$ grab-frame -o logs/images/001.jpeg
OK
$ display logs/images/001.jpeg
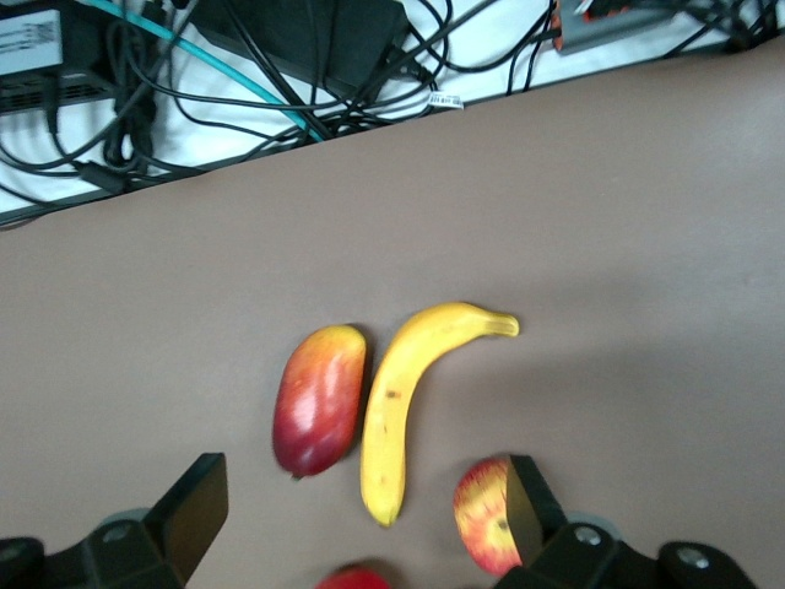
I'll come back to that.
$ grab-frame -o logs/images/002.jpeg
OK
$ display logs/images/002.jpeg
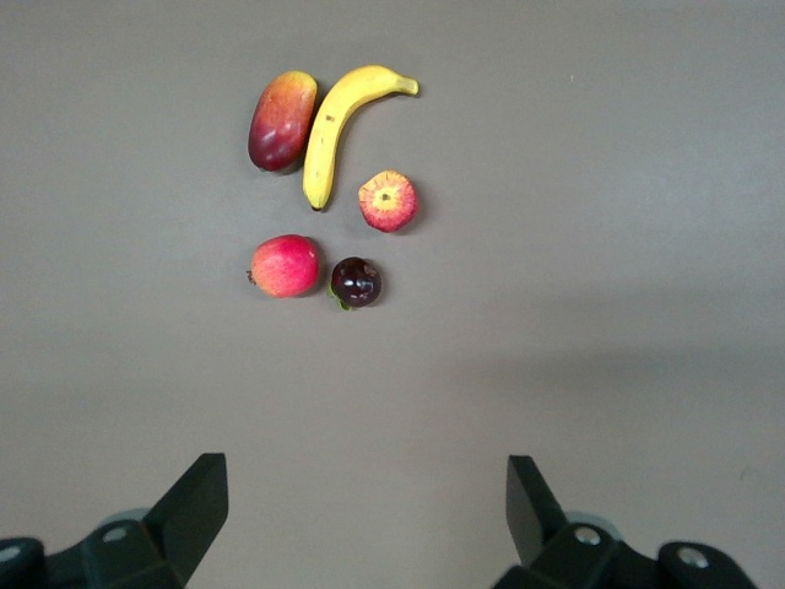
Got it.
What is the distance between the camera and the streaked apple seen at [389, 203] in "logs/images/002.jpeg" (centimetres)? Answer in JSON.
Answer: {"value_cm": 53.0}
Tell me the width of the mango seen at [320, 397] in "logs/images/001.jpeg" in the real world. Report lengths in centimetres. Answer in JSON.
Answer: {"value_cm": 6.3}
